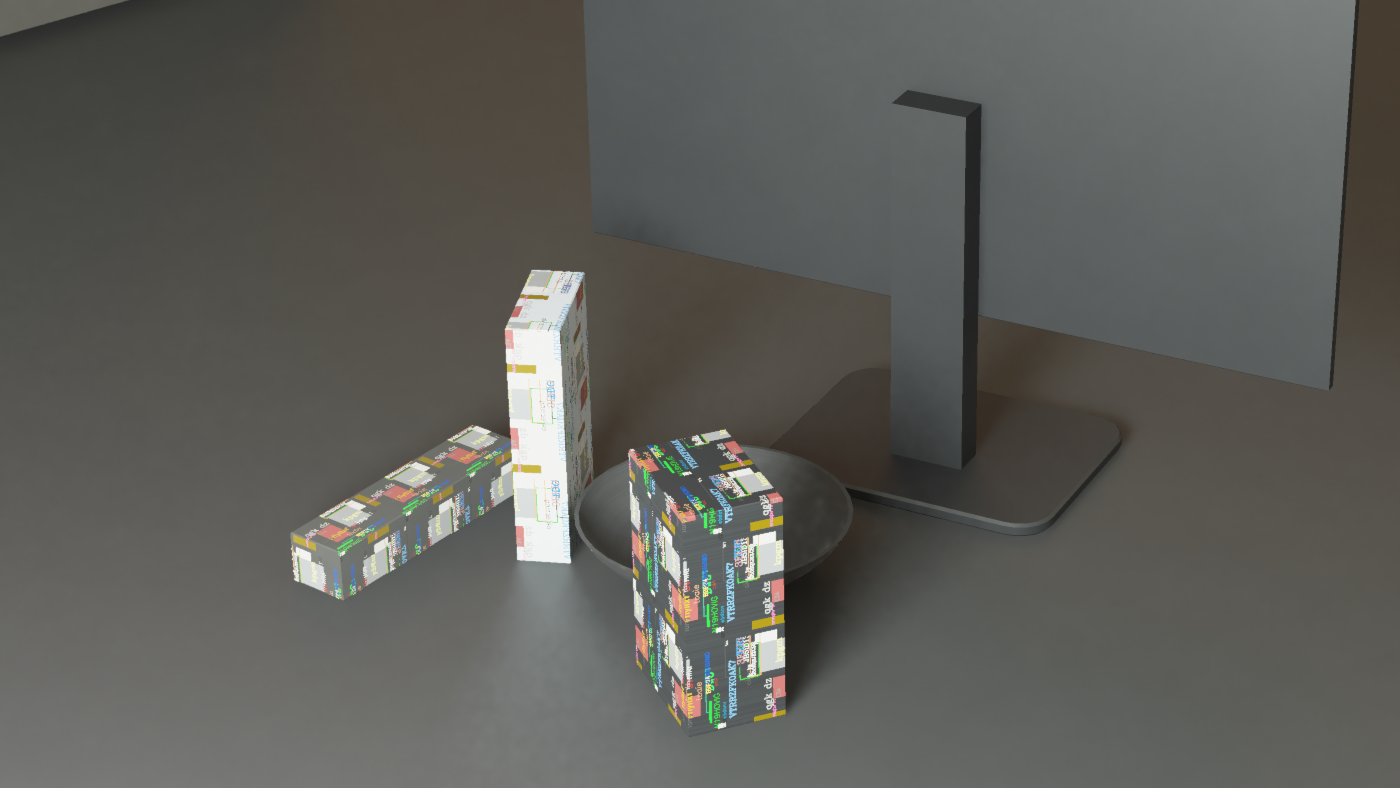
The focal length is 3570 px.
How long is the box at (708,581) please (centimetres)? 19 centimeters
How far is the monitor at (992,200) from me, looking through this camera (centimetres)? 243 centimeters
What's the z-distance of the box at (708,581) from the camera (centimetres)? 219 centimeters
